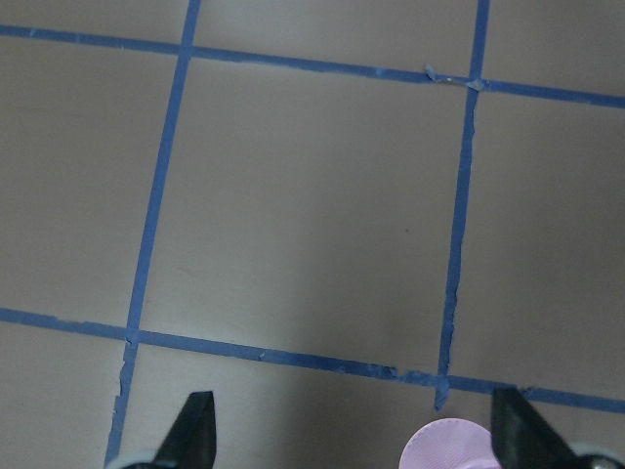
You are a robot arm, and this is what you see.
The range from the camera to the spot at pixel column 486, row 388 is 34.5 centimeters.
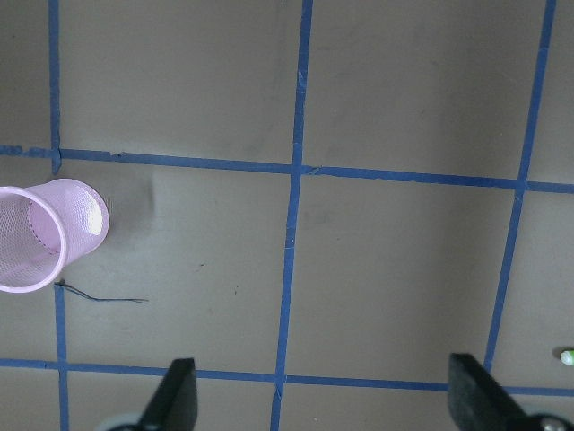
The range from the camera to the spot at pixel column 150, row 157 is 42.7 centimeters.
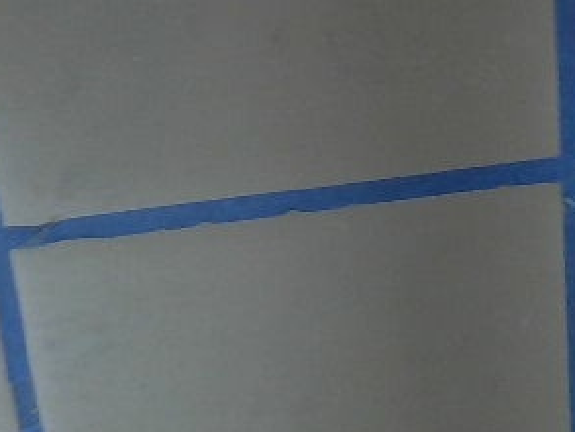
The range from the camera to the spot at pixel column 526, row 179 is 37.1 centimeters.
